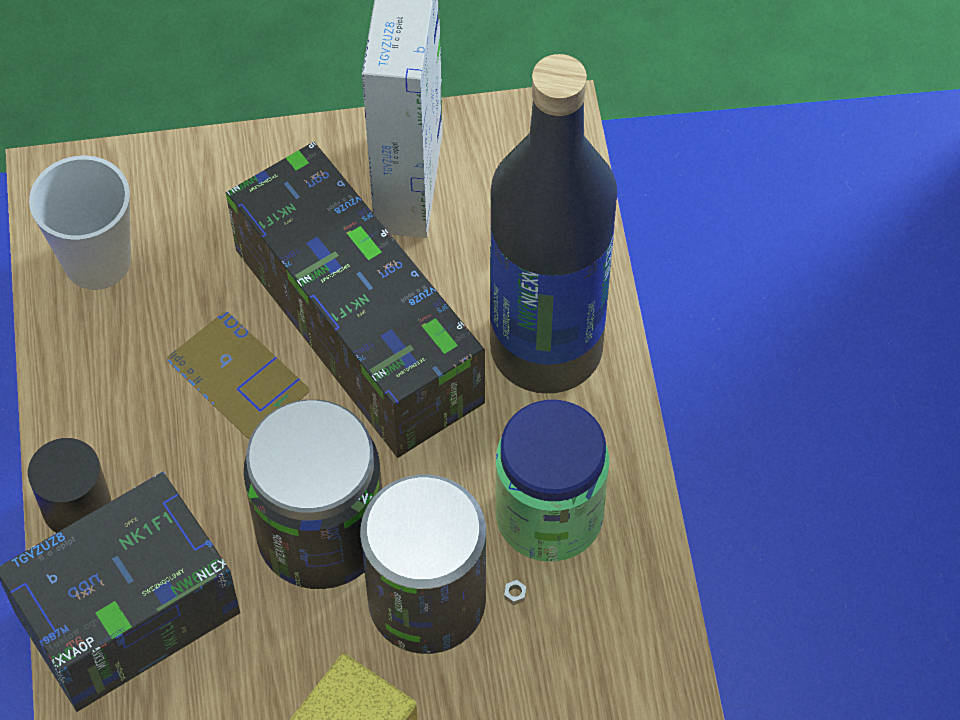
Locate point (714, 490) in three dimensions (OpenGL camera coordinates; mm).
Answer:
(152, -84, -1480)

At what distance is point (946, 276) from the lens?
155.8 centimetres

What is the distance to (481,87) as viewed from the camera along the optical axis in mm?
2402

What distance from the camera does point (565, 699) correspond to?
1409mm

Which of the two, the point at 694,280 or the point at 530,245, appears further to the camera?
the point at 694,280

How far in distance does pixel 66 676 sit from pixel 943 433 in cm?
58.5

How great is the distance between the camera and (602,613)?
143.7 centimetres

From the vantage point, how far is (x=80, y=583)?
1.374 m

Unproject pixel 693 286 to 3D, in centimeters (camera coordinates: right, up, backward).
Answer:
(14.5, 5.0, -155.5)

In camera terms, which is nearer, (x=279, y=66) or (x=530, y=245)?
(x=530, y=245)

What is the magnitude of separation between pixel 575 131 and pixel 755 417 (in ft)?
0.972

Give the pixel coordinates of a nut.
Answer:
(515,586)

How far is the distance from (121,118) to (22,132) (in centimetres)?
10.3

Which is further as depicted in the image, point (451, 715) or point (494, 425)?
point (494, 425)

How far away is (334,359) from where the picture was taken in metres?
1.493

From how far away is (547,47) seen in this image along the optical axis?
2.428 metres

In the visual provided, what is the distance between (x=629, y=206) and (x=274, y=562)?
0.365 m

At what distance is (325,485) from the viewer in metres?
1.355
